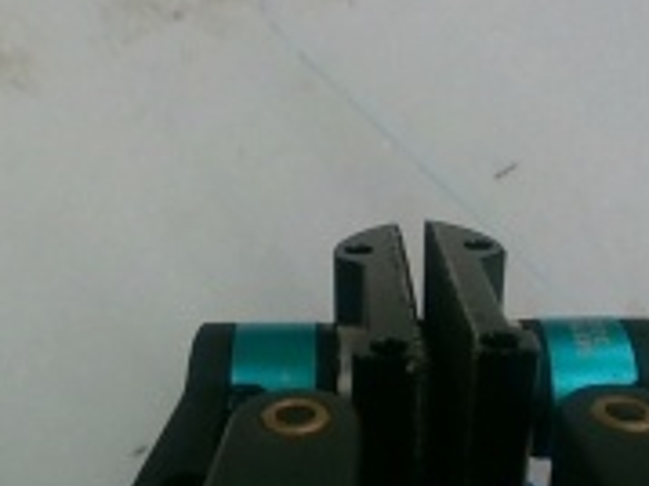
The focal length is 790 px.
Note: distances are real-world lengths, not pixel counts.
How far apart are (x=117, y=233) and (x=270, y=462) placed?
0.103 metres

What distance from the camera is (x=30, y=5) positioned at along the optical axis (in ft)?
0.649

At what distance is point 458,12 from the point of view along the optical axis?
0.607 feet

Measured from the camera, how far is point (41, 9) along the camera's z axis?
0.197 metres

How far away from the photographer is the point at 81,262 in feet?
0.514

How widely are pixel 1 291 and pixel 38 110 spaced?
0.151ft

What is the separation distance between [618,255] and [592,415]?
8.3 centimetres

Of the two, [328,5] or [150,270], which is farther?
[328,5]

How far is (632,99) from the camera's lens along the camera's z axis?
0.167 meters

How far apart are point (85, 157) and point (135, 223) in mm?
22

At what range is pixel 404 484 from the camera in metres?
0.083

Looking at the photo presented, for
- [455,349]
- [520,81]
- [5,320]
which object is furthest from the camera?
[520,81]

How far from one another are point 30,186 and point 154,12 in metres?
0.054

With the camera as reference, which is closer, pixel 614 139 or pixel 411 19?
pixel 614 139

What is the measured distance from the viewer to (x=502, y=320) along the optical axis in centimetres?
8.5

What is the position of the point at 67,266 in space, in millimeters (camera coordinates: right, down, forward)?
(-51, 5, 156)

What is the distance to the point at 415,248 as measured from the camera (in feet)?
0.498

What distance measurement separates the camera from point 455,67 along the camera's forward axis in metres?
0.176

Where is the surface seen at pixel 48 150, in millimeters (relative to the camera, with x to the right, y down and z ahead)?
(-60, -20, 173)

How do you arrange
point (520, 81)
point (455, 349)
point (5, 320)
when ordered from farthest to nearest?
1. point (520, 81)
2. point (5, 320)
3. point (455, 349)

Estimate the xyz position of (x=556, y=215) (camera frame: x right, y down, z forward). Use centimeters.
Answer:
(4.5, -0.5, 15.4)

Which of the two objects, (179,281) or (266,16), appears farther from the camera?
(266,16)
